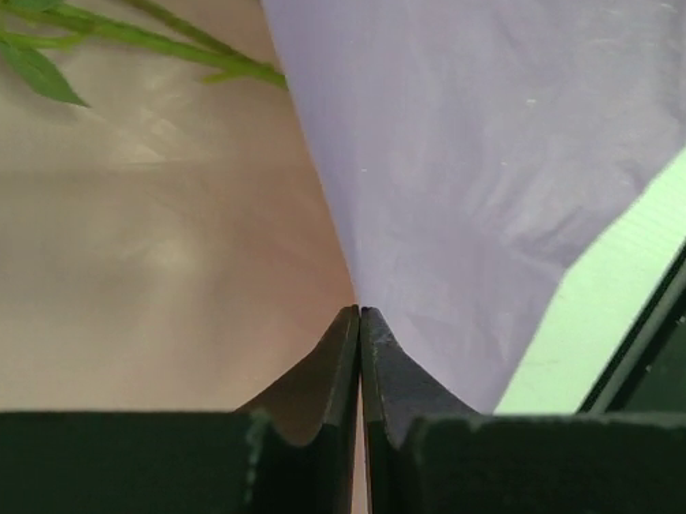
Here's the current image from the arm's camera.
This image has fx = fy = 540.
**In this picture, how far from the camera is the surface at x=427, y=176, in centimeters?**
25.9

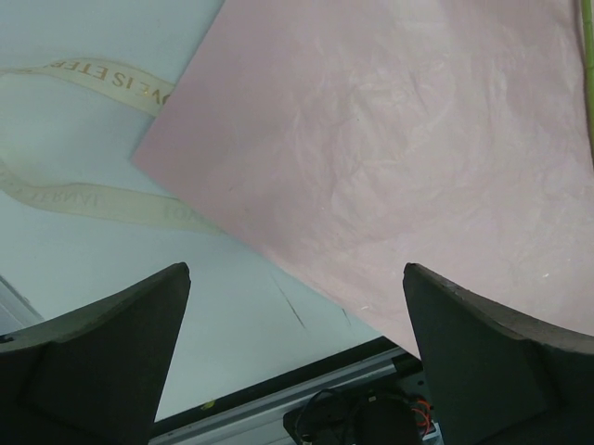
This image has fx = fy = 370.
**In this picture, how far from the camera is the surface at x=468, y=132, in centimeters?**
26.4

